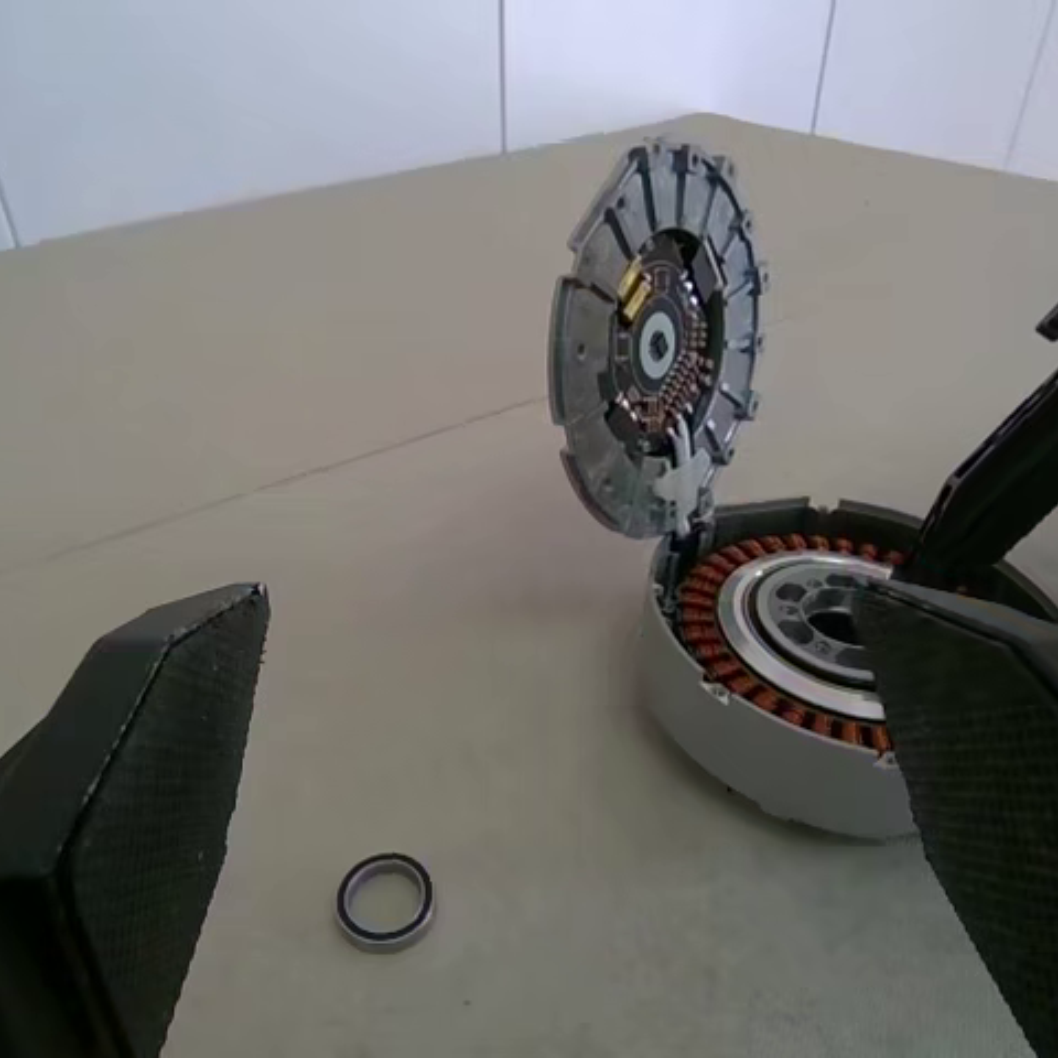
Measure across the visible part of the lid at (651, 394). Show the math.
True size ≈ 8.5 cm
Opposite edges: (640, 537), (671, 144)
Apparent size = sqrt((671 - 640)^2 + (537 - 144)^2) = 394 px
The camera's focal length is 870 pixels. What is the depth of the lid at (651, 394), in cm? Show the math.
Distance from the camera = focal length * true size / apparent size = 870 * 8.5 / 394 = 18.8 cm
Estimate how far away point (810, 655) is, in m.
0.191
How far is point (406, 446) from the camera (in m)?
0.323
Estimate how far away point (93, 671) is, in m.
0.072
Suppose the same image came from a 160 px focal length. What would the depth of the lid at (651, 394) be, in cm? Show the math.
Distance from the camera = focal length * true size / apparent size = 160 * 8.5 / 394 = 3.5 cm
